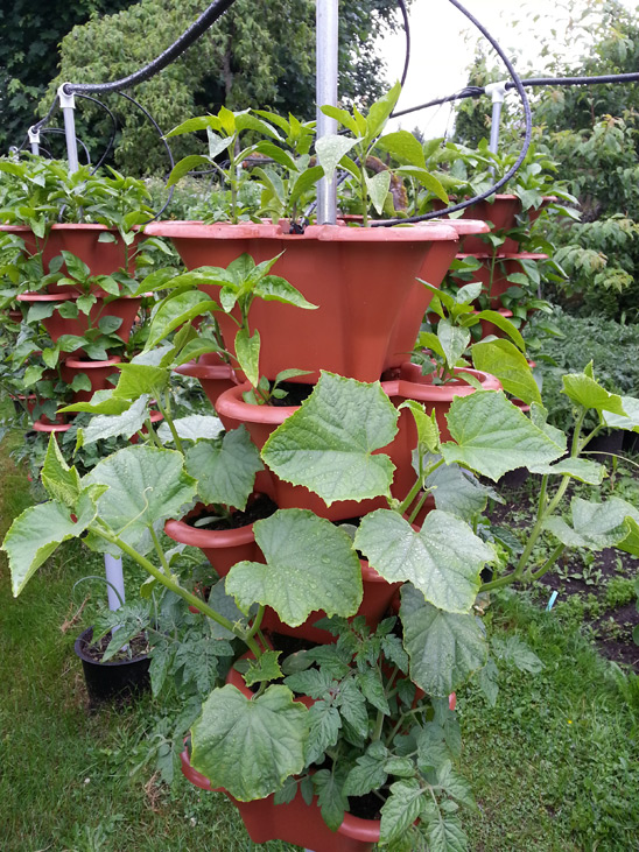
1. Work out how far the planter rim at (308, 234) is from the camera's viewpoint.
approx. 97.4 centimeters
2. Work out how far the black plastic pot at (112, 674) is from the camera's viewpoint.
approx. 178.9 centimeters
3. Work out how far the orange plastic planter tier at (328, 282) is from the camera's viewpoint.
approx. 99.3 centimeters
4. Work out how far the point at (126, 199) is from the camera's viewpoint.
approx. 183.5 centimeters
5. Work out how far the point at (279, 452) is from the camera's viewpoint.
approx. 93.5 centimeters
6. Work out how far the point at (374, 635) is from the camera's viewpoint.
approx. 103.2 centimeters
